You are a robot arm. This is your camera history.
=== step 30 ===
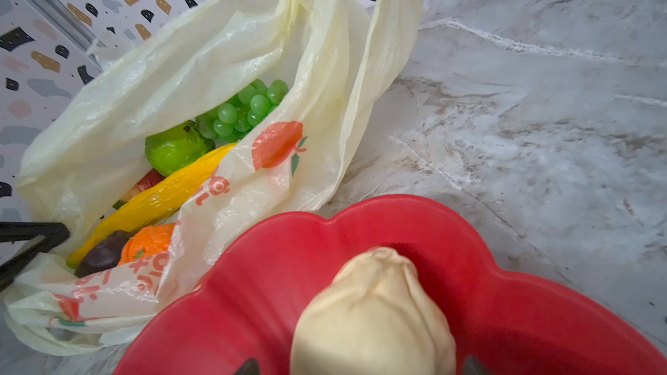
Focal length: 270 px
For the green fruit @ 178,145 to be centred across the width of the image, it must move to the right.
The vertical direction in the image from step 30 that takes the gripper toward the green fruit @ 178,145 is up.
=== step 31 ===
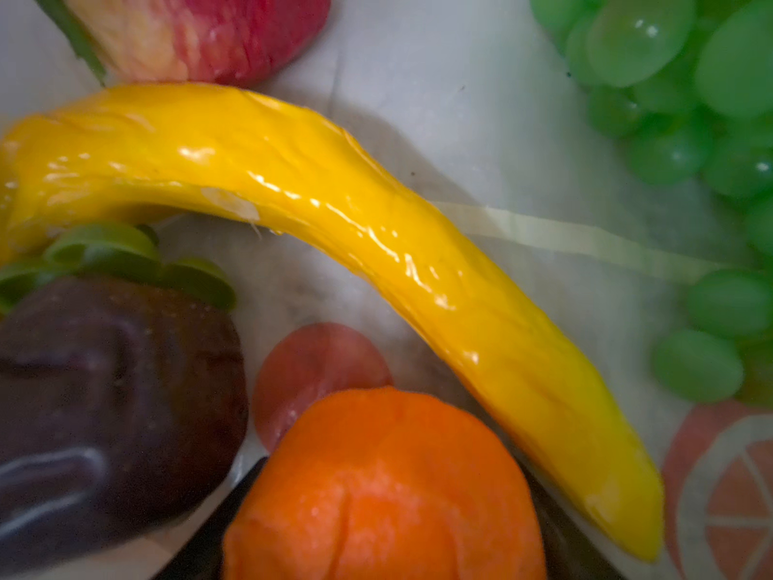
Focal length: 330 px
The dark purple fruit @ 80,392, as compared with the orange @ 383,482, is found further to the left in the image.
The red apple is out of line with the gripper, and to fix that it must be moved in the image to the right.
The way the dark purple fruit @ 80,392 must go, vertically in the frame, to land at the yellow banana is up.
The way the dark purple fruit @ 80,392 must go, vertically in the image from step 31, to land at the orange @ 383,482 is down.
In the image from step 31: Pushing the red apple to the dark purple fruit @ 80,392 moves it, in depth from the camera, closer
